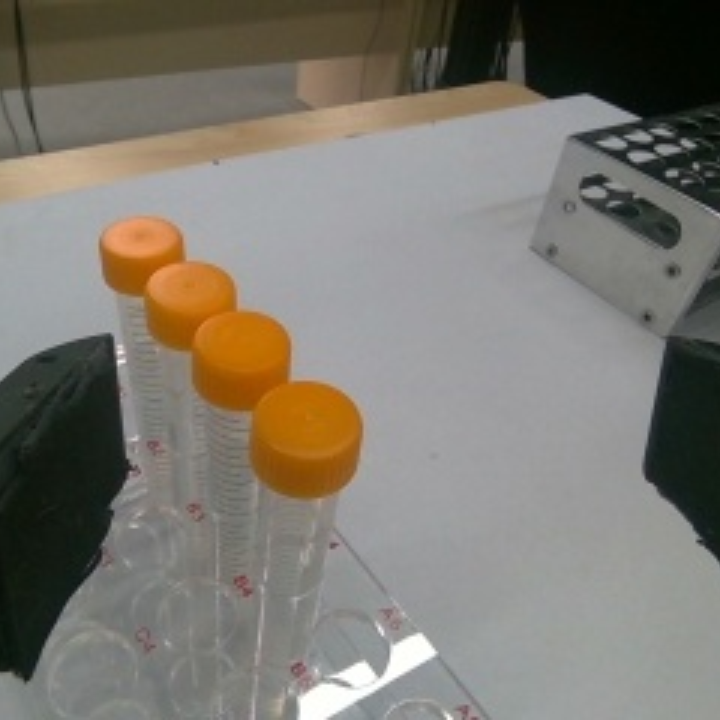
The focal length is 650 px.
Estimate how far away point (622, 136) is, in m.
0.367
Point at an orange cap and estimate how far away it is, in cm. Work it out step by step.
Position in the image: (307, 421)
Edges: (306, 382), (306, 496)
Span in the image = 496 - 382 = 114 px
Physical span ≈ 2.2 cm
Depth = focal length · physical span / span in the image = 650 · 2.2 / 114 = 12.5 cm
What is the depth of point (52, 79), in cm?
142.1
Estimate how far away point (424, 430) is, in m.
0.287
